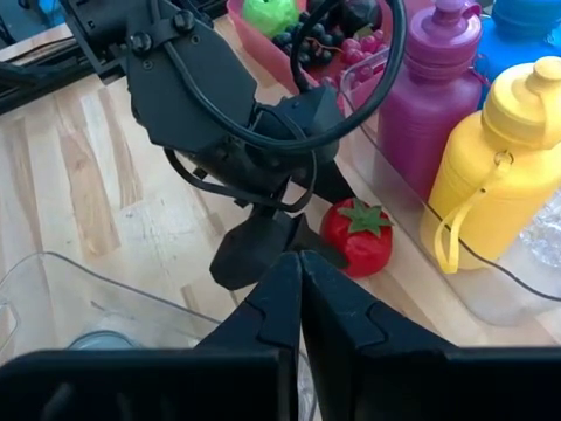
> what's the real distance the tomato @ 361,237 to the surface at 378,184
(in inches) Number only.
4.1
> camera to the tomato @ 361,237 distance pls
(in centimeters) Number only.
31.6
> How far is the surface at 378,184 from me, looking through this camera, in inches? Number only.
15.7
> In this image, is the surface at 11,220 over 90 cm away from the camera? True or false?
false
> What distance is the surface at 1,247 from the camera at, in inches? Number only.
17.2
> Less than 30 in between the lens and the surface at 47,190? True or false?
true
